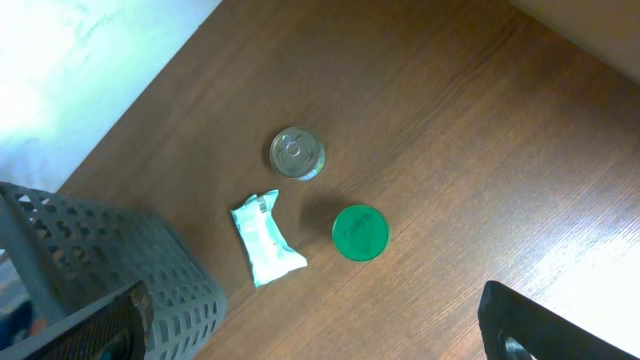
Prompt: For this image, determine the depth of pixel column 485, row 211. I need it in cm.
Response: Looks like 42.0 cm.

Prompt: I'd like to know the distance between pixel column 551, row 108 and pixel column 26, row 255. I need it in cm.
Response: It's about 57.4 cm.

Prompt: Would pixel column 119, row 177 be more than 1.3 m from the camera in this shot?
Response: No.

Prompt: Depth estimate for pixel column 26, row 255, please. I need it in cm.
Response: I'd estimate 24.8 cm.

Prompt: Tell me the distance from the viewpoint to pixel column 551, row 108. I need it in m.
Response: About 0.416 m from the camera.

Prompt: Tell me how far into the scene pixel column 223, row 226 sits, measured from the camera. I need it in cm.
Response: Somewhere near 51.3 cm.

